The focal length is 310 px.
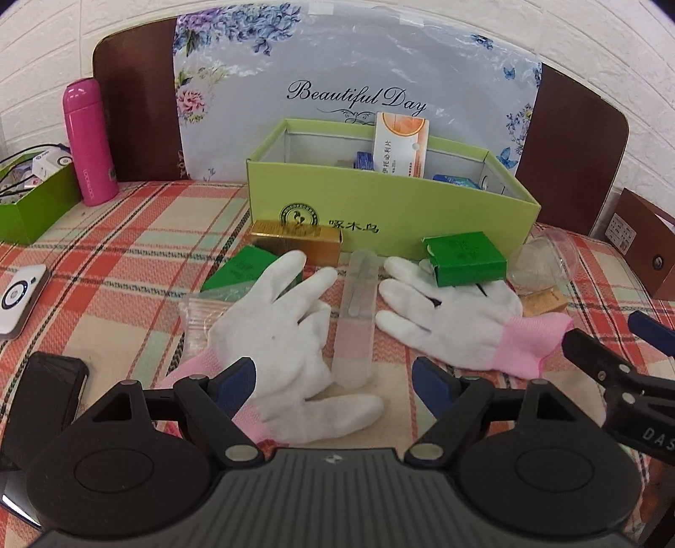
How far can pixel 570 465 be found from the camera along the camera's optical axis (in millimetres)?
43

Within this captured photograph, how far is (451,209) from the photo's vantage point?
26.0 centimetres

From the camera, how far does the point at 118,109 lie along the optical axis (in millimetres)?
336

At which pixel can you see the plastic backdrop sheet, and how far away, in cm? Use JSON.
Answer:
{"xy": [359, 63], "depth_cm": 30.4}

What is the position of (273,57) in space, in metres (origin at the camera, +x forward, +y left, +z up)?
(0.300, 0.072, 0.274)

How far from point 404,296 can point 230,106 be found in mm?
321

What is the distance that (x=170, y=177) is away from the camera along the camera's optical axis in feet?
1.374

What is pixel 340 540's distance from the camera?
3.7cm

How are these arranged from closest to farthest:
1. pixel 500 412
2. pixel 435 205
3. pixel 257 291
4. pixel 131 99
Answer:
pixel 500 412 < pixel 257 291 < pixel 435 205 < pixel 131 99

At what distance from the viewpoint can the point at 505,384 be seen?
0.691 ft

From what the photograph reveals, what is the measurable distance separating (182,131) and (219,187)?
0.103m

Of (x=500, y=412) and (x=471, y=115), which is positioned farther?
(x=471, y=115)

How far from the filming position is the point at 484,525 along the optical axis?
3.7 cm

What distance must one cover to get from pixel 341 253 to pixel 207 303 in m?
0.143

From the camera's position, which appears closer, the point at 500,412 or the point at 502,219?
the point at 500,412

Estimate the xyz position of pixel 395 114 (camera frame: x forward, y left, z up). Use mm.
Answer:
(331, -75, 205)

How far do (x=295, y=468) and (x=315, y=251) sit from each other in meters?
0.232

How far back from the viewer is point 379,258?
30.4 centimetres
